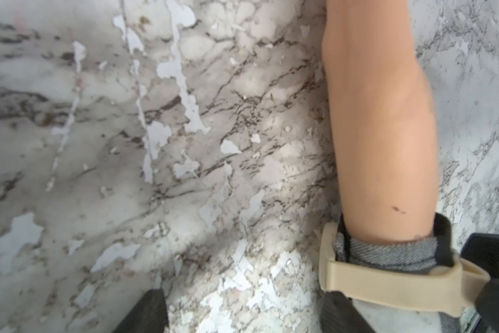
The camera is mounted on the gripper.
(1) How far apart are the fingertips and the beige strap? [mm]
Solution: about 89 mm
